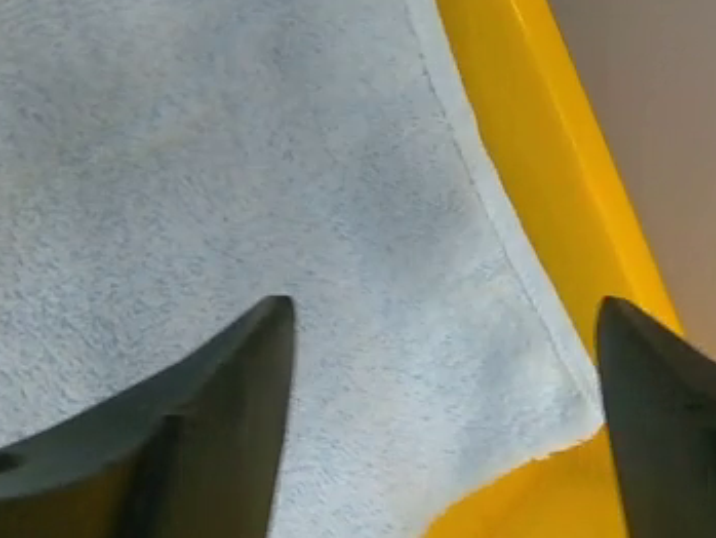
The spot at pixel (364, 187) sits one hundred seventy-eight millimetres from the camera.
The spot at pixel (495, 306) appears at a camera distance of two hundred four millimetres.
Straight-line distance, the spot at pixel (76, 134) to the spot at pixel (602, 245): one hundred seventeen millimetres.
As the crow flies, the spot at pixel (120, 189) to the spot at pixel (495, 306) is ninety-six millimetres.
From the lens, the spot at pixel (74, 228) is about one hundred fifty-three millimetres away.
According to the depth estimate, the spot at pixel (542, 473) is two hundred fifty-seven millimetres from the camera.
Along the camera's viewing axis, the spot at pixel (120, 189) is one hundred fifty-six millimetres out.
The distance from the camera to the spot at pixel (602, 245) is one hundred eighty-eight millimetres.
